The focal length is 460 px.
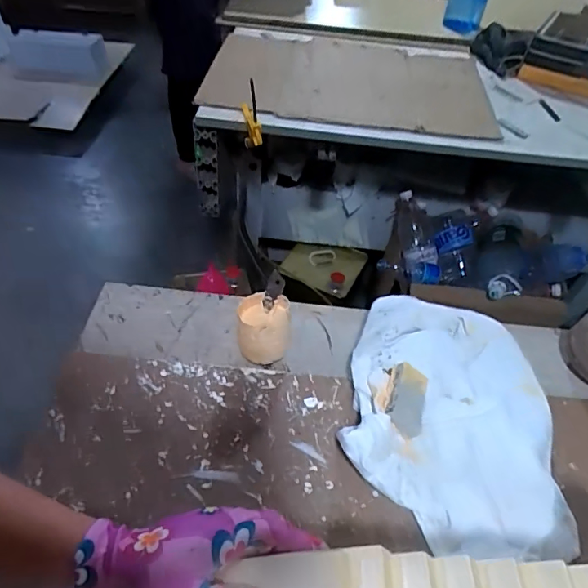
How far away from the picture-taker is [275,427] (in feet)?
1.55

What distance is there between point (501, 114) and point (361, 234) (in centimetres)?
56.2

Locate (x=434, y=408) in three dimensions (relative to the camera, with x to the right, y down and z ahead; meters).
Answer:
(0.144, 0.119, 0.479)

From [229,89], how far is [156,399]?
104.4 centimetres

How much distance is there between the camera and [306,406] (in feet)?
1.62

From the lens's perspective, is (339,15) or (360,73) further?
(339,15)

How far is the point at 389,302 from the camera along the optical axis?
1.857ft

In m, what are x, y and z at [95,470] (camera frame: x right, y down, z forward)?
(-0.188, 0.167, 0.417)

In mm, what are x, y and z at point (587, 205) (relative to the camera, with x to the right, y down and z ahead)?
(869, -259, 1459)

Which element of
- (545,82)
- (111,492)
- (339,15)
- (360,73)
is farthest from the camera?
(339,15)

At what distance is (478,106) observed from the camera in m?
1.01

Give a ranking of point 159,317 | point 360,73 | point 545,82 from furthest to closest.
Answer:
point 360,73 > point 545,82 > point 159,317

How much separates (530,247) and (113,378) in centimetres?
131.6

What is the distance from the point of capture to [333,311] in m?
0.60

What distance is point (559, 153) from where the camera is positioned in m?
1.01

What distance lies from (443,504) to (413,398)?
0.327 ft

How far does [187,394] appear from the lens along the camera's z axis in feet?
1.60

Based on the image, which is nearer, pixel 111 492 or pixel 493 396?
pixel 111 492

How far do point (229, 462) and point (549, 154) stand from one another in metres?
0.93

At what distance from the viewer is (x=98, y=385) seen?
482mm

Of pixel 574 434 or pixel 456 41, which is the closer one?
pixel 574 434

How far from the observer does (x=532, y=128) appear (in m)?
1.10

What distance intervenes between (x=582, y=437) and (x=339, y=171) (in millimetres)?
1057
